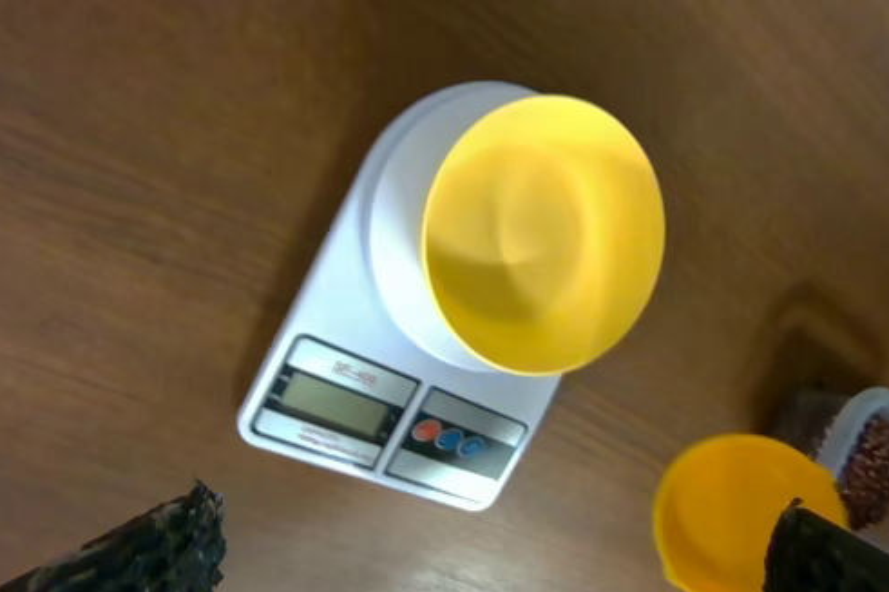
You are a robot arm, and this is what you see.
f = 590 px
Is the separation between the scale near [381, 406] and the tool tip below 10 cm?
no
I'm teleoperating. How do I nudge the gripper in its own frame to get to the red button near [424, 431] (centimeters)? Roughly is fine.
left: 4 cm, down: 12 cm, forward: 19 cm
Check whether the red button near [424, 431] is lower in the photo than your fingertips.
no
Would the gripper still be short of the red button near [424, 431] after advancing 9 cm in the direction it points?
yes
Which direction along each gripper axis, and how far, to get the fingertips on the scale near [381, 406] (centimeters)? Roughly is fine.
left: 6 cm, down: 10 cm, forward: 18 cm
